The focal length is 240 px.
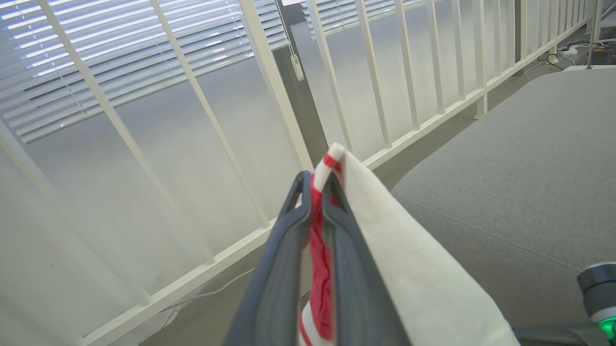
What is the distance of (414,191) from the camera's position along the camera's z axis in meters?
0.60

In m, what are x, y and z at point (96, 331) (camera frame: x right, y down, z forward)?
(-0.579, 0.461, 0.599)

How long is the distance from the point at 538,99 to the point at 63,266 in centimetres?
150.9

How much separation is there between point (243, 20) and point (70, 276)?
0.85 metres

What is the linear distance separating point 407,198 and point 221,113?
691 millimetres

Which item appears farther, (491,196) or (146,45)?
(146,45)

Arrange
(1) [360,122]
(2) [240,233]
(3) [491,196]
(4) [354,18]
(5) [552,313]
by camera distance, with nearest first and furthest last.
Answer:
(5) [552,313] < (3) [491,196] < (4) [354,18] < (2) [240,233] < (1) [360,122]

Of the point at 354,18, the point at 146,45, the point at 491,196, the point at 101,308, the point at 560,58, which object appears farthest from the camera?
the point at 560,58

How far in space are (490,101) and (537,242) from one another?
1427 mm

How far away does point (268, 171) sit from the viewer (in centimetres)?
101.5

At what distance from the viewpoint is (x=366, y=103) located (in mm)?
1203

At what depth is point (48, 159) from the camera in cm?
63.2

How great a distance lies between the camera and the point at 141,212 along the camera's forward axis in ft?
2.62

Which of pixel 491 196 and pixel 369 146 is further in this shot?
pixel 369 146

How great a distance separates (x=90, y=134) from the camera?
26.78 inches

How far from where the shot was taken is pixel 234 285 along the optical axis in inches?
33.56

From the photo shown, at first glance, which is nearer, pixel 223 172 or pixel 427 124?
pixel 223 172

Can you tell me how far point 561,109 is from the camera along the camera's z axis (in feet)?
2.07

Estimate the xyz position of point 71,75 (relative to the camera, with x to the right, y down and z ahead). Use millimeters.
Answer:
(-526, -198, 496)

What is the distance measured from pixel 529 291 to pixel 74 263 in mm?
1075

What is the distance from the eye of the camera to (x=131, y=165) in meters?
0.75

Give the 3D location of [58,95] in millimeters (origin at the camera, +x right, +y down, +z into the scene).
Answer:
(-564, -156, 503)

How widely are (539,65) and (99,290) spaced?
2890 millimetres
